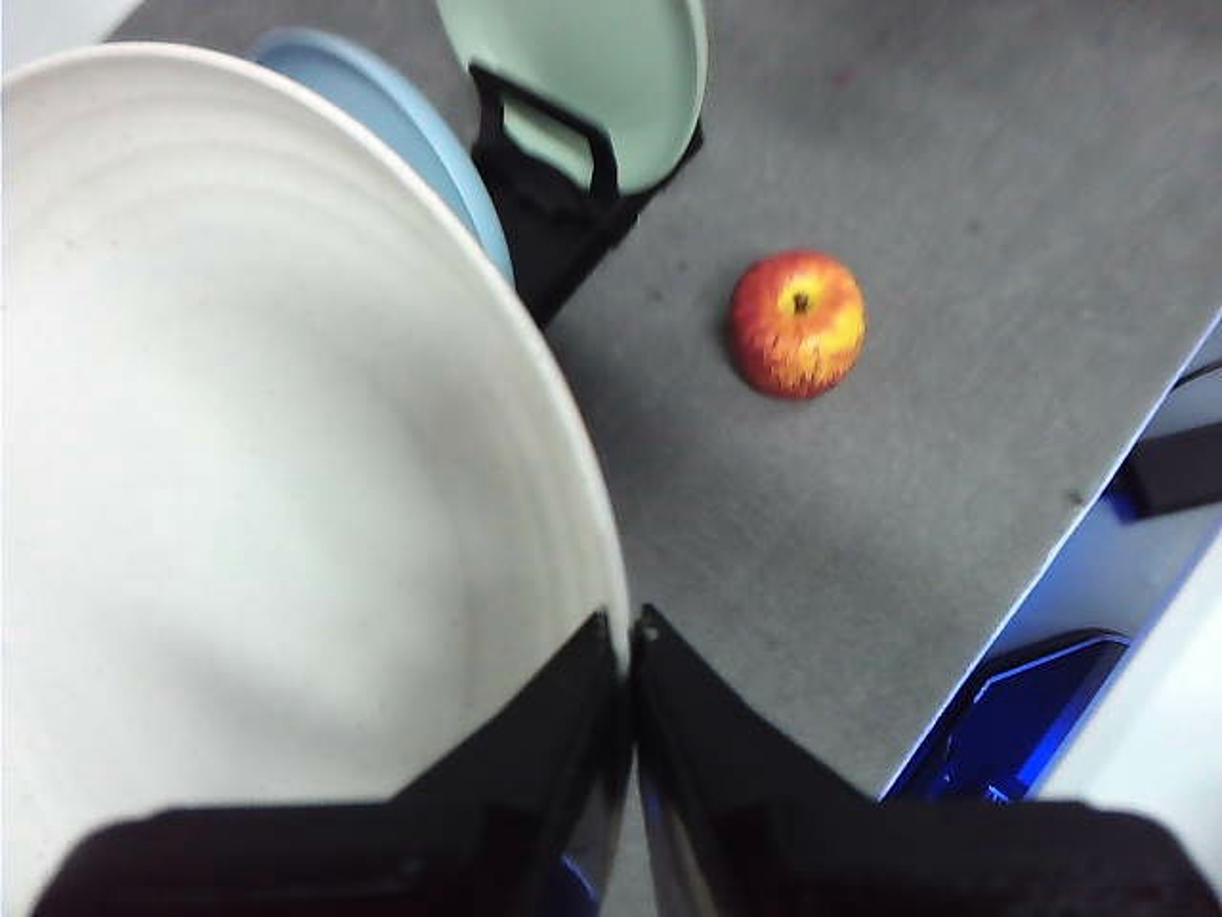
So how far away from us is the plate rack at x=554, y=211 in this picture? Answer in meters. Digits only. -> 0.529
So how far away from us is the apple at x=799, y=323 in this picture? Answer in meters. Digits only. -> 0.443
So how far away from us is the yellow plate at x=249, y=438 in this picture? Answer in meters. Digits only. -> 0.182
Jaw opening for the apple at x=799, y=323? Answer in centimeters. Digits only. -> 6.9
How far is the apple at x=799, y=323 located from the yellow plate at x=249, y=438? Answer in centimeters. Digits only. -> 31.7
